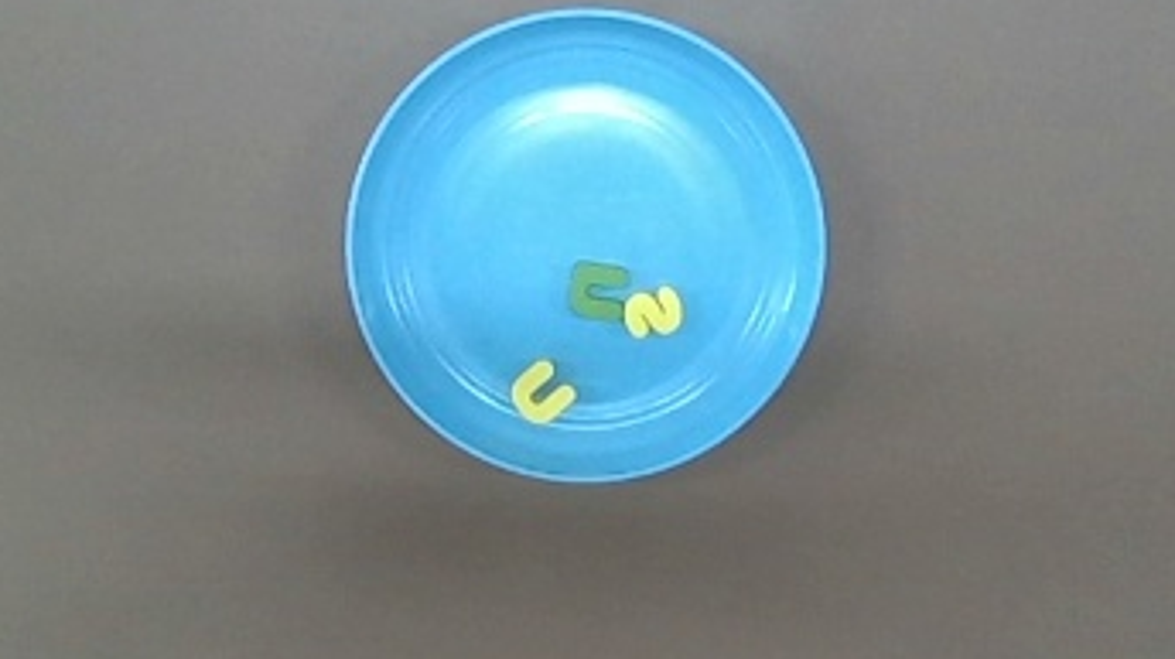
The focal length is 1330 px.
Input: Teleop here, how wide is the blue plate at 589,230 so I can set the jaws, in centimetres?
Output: 19.6
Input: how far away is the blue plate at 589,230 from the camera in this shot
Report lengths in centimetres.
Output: 56.6
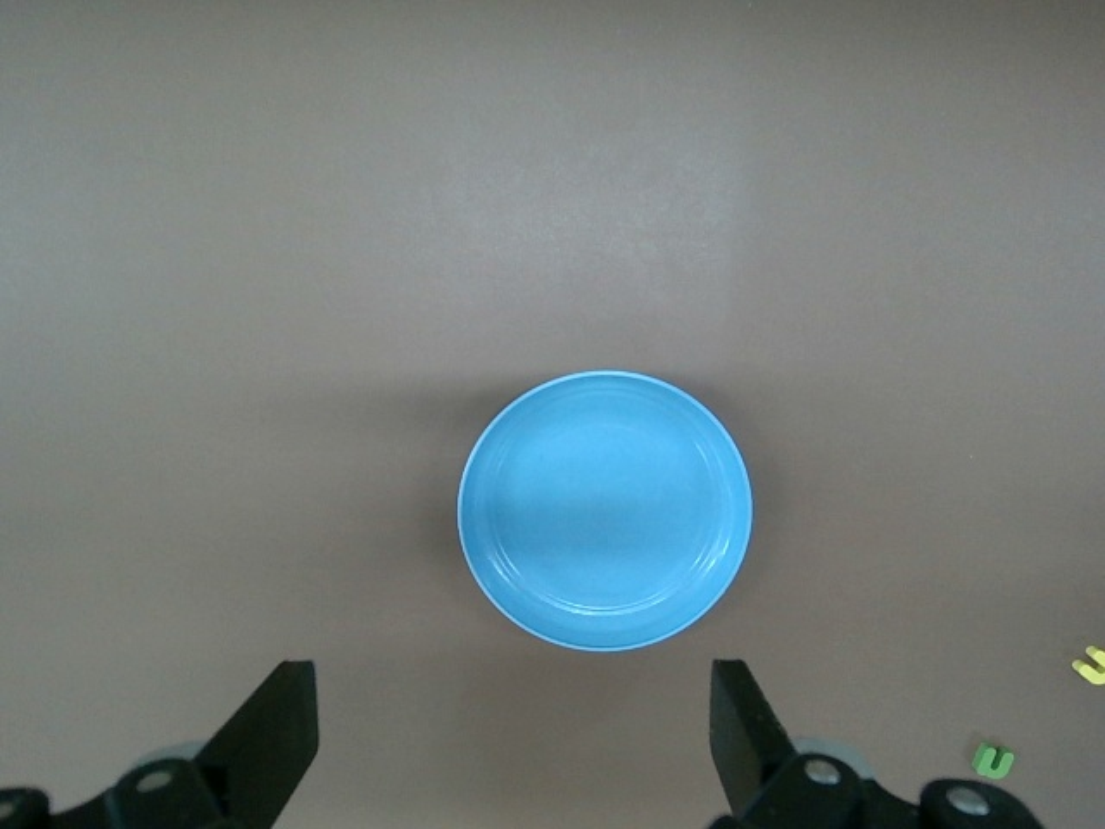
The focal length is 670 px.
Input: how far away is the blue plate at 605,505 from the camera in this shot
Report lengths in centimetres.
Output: 46.9
